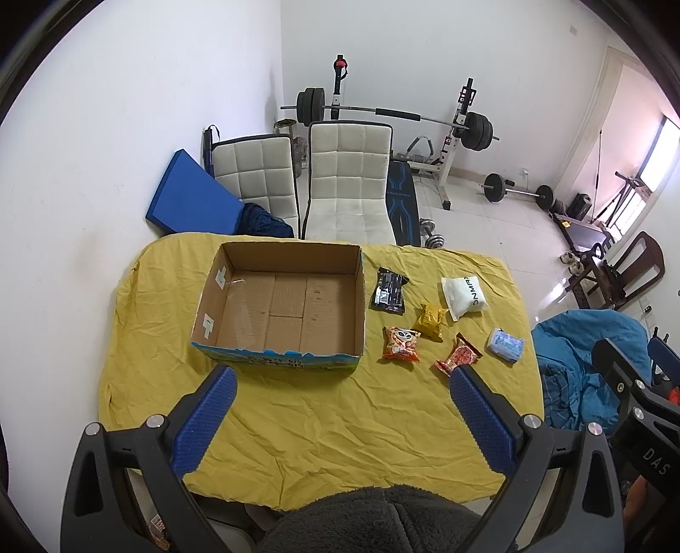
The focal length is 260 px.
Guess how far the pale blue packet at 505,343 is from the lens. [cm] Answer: around 51.9 centimetres
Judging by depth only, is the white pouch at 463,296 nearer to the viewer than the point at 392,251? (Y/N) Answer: Y
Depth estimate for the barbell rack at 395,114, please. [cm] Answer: around 152.1 centimetres
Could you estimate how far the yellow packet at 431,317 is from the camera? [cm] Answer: around 56.2 centimetres
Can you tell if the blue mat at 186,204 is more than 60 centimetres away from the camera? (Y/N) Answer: Y
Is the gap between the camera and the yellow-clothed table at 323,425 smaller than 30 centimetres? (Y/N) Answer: N
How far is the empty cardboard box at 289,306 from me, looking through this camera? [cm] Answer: around 59.1 centimetres
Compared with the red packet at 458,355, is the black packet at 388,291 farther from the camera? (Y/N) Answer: Y
